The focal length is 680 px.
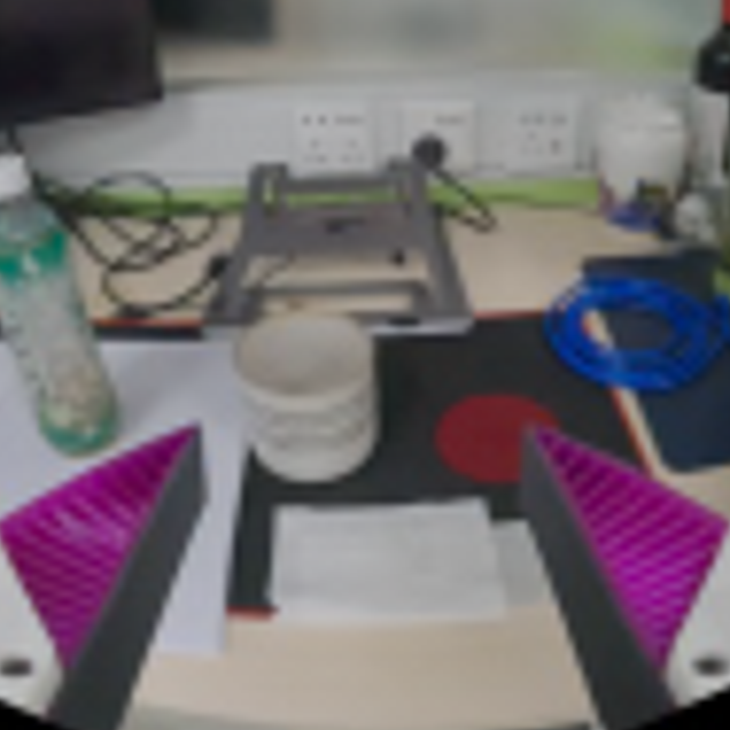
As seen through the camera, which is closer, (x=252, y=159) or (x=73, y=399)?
(x=73, y=399)

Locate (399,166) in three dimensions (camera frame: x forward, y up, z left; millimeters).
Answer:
(670, 200, -36)

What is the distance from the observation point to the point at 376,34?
26.18 inches

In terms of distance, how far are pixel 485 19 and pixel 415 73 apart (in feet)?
0.323

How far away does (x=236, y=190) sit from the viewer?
0.755m

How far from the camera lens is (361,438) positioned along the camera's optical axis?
44.3 cm

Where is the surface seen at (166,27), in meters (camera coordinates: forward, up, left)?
(0.662, 0.364, 0.223)

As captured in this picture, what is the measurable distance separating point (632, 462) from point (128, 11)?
1.978ft

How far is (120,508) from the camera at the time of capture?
0.122m

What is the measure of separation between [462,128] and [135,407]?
0.443 meters

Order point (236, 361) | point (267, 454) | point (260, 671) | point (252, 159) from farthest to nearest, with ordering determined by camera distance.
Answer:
point (252, 159), point (267, 454), point (236, 361), point (260, 671)

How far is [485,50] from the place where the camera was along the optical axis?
0.672 metres

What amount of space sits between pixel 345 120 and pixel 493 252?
0.693 feet

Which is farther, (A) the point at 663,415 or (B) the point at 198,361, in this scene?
(B) the point at 198,361

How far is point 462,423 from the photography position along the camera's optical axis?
0.486 m

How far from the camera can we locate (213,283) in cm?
64.4

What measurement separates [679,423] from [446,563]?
0.204 meters

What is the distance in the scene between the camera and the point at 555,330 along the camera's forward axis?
1.833 feet

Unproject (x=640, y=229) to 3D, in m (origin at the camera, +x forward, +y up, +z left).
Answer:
(0.679, 0.132, -0.297)

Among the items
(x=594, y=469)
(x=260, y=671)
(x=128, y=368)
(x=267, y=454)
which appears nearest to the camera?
(x=594, y=469)

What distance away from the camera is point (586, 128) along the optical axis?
0.685m

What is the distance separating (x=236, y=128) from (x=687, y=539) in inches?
27.30
